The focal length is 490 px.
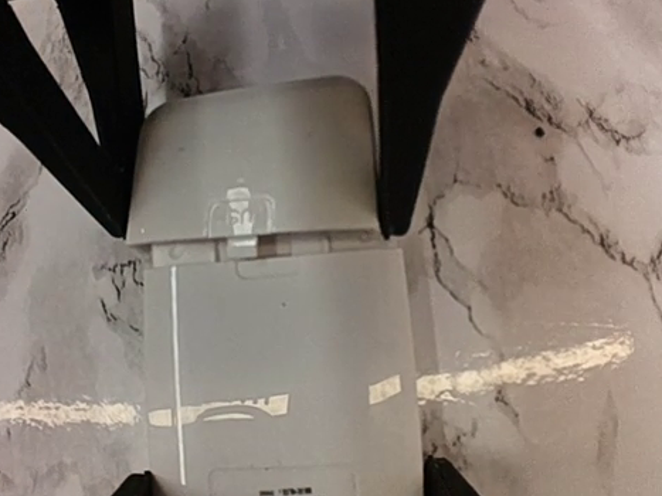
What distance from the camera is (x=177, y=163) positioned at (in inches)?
3.89

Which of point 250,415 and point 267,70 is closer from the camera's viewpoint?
point 250,415

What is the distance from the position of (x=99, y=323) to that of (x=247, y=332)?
49mm

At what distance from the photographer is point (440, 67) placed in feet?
0.21

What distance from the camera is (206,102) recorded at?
101 mm

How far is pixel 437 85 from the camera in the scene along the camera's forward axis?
0.216ft

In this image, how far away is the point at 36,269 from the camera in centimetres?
12.0

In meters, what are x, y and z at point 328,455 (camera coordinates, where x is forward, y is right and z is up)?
(0.085, 0.000, -0.038)

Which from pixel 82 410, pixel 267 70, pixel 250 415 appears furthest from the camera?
pixel 267 70

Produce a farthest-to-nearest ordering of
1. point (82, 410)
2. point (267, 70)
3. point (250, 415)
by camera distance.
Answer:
point (267, 70) → point (82, 410) → point (250, 415)

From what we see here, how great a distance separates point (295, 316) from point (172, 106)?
0.179 ft

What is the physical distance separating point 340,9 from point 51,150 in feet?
0.31

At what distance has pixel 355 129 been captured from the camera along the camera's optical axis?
0.318 ft

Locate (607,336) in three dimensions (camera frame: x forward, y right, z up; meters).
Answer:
(0.105, 0.068, -0.021)

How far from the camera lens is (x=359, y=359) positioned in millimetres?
90

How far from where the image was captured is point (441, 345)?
108mm

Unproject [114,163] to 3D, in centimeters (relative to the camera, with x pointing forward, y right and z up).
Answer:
(10.1, -4.8, 1.9)

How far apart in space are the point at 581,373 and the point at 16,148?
0.17 metres

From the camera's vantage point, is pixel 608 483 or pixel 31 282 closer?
pixel 608 483

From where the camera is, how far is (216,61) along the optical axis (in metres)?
0.13

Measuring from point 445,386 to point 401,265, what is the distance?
0.03 metres

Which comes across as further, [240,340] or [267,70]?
[267,70]

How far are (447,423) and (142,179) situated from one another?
0.09 meters
